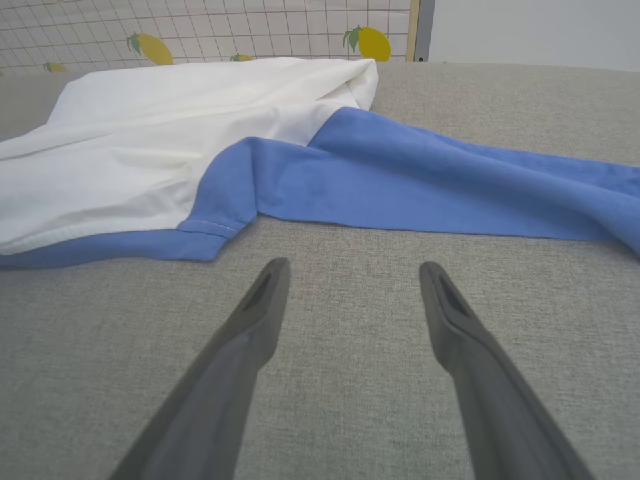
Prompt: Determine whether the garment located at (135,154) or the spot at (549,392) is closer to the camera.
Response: Pretty sure it's the spot at (549,392).

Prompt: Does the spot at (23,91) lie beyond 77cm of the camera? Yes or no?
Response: no

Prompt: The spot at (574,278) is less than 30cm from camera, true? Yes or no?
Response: yes

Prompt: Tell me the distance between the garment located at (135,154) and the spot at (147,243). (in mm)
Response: That's roughly 74mm.

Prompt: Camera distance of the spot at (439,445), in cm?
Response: Maybe 13.8cm.

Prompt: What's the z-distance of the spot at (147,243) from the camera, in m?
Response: I'd estimate 0.205m.

